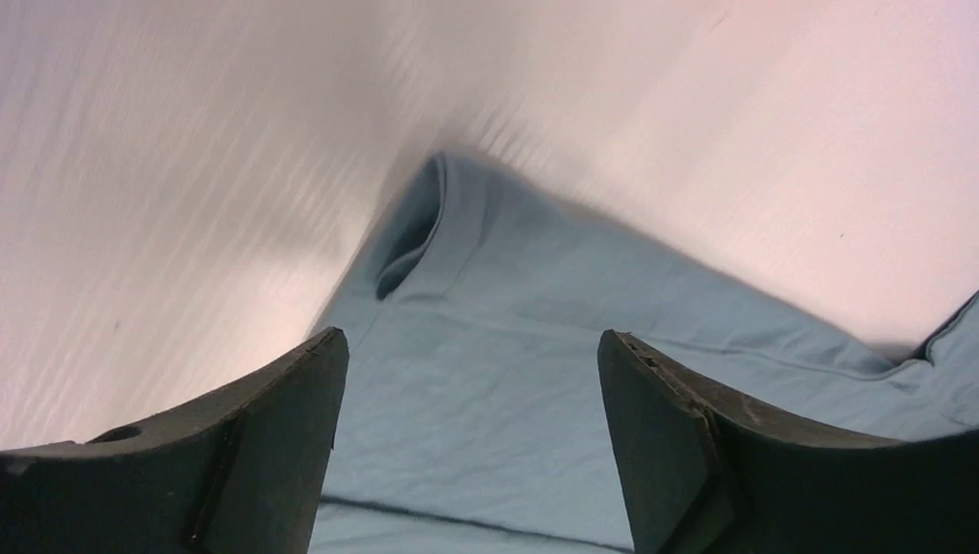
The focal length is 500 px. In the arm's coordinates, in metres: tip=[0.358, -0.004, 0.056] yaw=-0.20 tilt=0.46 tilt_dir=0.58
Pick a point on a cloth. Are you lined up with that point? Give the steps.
Cloth: at (491, 283)
Spot straight below the gripper: (440, 268)
Error right in the picture ≈ 0.021 m
Error up in the picture ≈ -0.011 m
Picture right, in the arm's axes = (cos(yaw), sin(yaw)) = (cos(-0.20), sin(-0.20)) = (0.980, -0.199)
Picture up, in the arm's axes = (-sin(yaw), cos(yaw)) = (0.199, 0.980)
Move = error right × picture right + error up × picture up = 0.021 × (0.980, -0.199) + (-0.011) × (0.199, 0.980) = (0.018, -0.015) m
Target = tip + move = (0.358, -0.004) + (0.018, -0.015) = (0.376, -0.019) m
Distance to move = √(0.018² + (-0.015)²) = 0.023 m
Lined up (within 0.02 m)? 0.023 ≥ 0.02, so no
